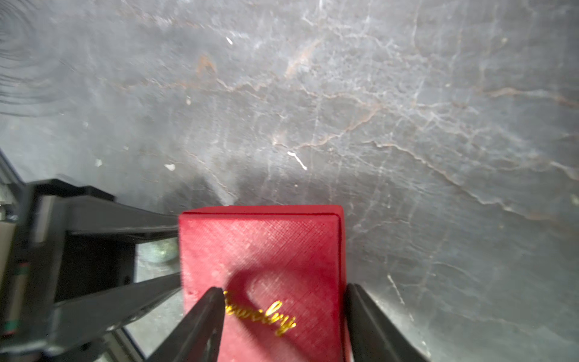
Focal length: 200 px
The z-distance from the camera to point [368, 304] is 0.075 metres.
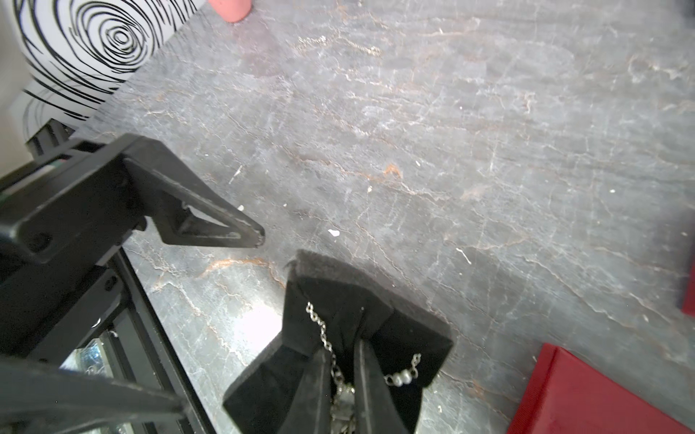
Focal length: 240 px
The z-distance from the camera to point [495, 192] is 0.214 metres.
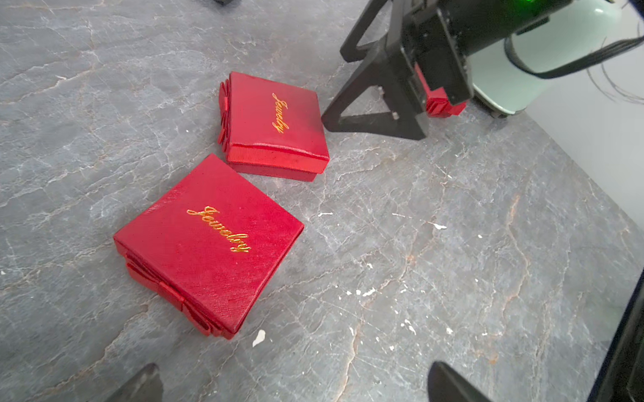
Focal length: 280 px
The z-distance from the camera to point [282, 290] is 0.209 metres.
